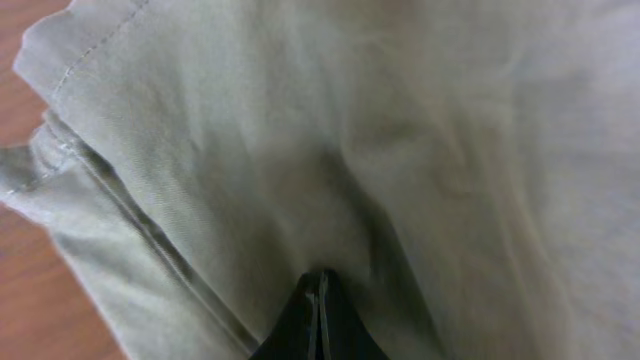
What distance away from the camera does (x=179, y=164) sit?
0.108 metres

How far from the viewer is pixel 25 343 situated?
104mm

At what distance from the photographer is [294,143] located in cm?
10.5

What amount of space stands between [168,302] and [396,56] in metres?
0.106

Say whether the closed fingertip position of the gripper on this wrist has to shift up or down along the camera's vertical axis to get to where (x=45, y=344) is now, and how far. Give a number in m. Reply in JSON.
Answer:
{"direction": "down", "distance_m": 0.018}

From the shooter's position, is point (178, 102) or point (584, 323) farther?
point (178, 102)

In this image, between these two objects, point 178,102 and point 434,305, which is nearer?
point 434,305

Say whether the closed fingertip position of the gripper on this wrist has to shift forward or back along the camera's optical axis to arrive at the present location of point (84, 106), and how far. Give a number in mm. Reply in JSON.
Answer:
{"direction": "forward", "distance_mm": 19}

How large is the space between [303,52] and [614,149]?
0.319 ft

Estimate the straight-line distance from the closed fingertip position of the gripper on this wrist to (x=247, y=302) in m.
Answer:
0.022

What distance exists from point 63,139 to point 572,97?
168 mm

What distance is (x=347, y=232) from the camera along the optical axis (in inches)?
3.81

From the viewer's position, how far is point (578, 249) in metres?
0.089

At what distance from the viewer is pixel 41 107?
11.9 cm

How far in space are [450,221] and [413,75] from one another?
4.7 cm

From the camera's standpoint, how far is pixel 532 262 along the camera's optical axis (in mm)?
90

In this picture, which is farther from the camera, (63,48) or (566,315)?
(63,48)

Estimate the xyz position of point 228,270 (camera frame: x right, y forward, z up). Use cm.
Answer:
(-2.7, 10.1, -2.9)

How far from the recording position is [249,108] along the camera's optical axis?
0.109 m

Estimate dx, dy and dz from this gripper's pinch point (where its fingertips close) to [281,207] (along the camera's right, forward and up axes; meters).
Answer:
(-0.011, 0.007, 0.026)

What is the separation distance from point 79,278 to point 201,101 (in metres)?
0.070

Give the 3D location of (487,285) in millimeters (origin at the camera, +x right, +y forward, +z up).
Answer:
(48, 91, -30)

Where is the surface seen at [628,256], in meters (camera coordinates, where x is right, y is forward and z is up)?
(0.084, 0.087, -0.021)

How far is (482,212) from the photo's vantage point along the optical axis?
0.309ft

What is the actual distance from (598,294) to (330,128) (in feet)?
0.285
